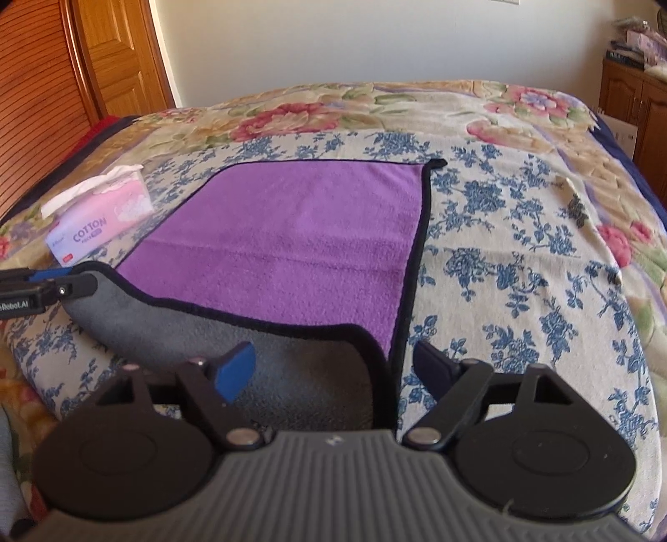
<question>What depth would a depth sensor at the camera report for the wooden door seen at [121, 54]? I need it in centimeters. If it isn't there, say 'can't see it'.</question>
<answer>108.3 centimetres</answer>
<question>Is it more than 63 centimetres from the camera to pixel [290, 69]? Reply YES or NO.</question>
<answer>YES</answer>
